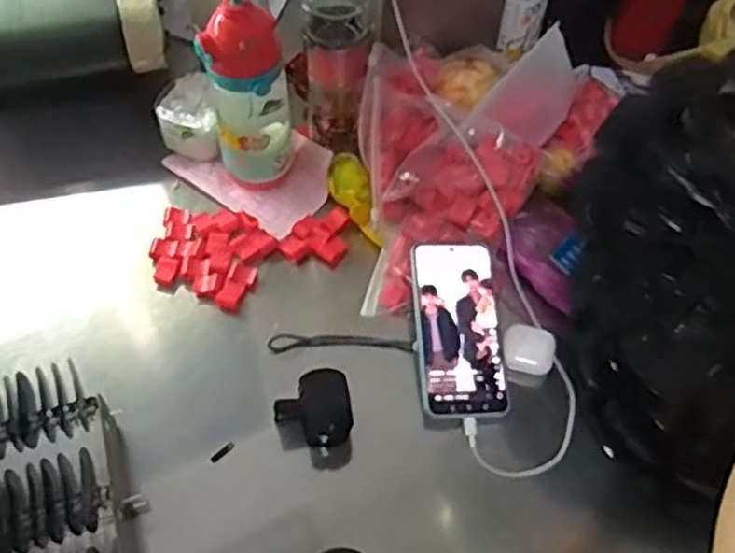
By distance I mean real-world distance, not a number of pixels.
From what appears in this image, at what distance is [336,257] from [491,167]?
177 millimetres

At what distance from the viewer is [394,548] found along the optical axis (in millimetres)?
1235

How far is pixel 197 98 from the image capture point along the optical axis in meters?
0.81

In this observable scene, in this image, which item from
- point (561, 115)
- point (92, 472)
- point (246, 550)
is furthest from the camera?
point (246, 550)

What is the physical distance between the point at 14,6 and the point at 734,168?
0.71 m

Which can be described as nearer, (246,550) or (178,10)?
(178,10)

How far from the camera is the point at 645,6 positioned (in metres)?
0.89

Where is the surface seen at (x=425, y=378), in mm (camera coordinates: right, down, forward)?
(51, 89, 645)

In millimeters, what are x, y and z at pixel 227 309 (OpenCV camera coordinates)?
(-134, 32, 707)

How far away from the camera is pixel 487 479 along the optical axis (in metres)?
1.21

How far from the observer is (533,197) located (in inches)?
30.46

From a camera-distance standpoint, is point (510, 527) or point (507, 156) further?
point (510, 527)

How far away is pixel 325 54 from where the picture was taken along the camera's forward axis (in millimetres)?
706

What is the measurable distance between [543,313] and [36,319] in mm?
576

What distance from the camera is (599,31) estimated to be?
937mm

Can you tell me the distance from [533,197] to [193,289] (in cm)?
35.7

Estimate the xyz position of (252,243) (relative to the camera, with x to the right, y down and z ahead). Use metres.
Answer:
(-0.116, -0.033, 0.748)

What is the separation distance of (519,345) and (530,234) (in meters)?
0.15

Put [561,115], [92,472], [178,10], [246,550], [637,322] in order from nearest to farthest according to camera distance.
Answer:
1. [92,472]
2. [637,322]
3. [561,115]
4. [178,10]
5. [246,550]

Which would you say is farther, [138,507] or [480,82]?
[480,82]

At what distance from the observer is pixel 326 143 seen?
786mm

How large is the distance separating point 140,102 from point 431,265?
1.312 feet

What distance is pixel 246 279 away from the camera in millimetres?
722
